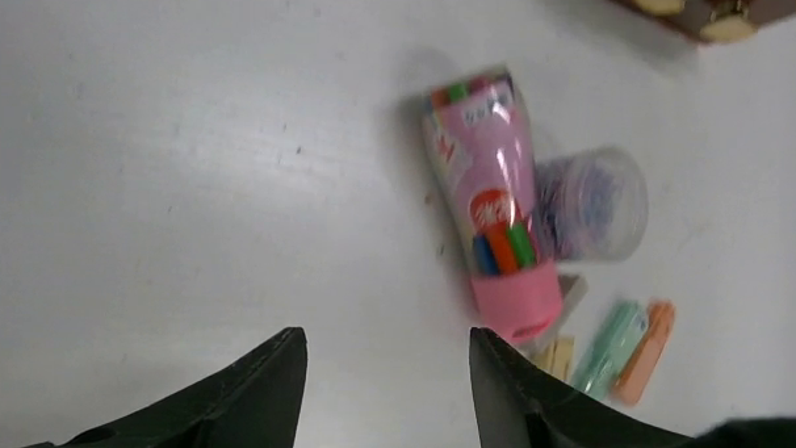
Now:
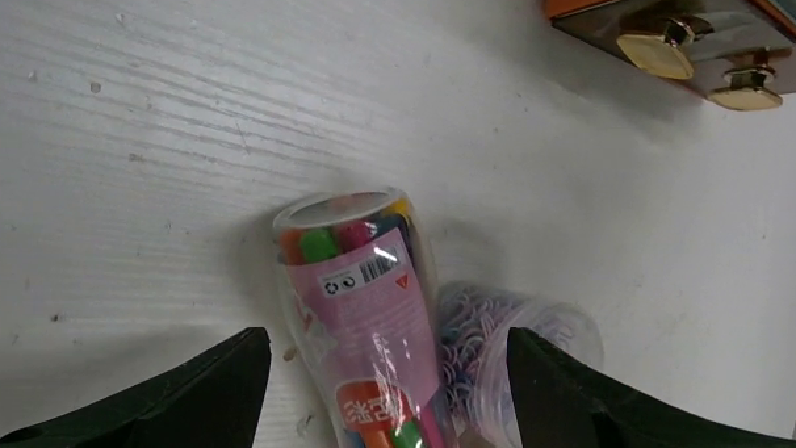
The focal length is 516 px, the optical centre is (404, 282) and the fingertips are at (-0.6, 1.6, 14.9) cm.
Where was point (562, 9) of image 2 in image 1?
out of view
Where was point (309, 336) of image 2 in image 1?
[450, 165]
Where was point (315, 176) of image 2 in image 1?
[442, 71]
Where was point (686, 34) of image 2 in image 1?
out of view
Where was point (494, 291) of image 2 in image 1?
[560, 157]
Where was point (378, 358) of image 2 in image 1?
[500, 170]
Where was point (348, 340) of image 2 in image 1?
[480, 156]
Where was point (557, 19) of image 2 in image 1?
out of view
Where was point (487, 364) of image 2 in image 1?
[567, 191]
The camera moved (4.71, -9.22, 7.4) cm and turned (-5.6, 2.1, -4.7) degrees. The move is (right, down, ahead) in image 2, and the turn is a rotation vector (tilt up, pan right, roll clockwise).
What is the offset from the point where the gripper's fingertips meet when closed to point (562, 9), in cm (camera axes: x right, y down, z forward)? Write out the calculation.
In image 1: out of view, so can't triangulate
Depth ≈ 21.3 cm
Right of the camera ≈ 6.6 cm
Down from the camera ≈ -11.4 cm
From the fingertips = (right, down, depth) − fingertips = (6.6, -11.4, 21.3) − (-0.6, 1.6, 14.9) = (7.2, -13.0, 6.4) cm
Would the fingertips close on that exact spot? no
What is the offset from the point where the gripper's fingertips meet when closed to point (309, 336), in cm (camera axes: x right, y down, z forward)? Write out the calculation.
In image 1: (450, 165)
Lens distortion: small
With the camera's turn undone = (450, 165) rotated by (5.6, -2.1, 4.7) degrees = (444, 115)
Disparity in y = 115 − 336 = -221 px
Pixels from centre = 115 − 282 = -167 px
Depth = (focal length × move down − pixels from centre × move ahead) ÷ disparity = (516 × (-9.22) − (-167) × 7.4) ÷ (-221) = (-4757.52 − (-1235.8)) ÷ (-221) = -3521.72 ÷ (-221) = 15.9 cm
Right of the camera = (x − centre x) × depth ÷ focal length = (309 − 404) × 15.9 ÷ 516 = -2.9 cm
Down from the camera = (y − centre y) × depth ÷ focal length = (336 − 282) × 15.9 ÷ 516 = 1.7 cm
From the fingertips = (right, down, depth) − fingertips = (-2.9, 1.7, 15.9) − (-0.6, 1.6, 14.9) = (-2.3, 0.1, 1.0) cm
Would the fingertips close on that exact spot? maybe
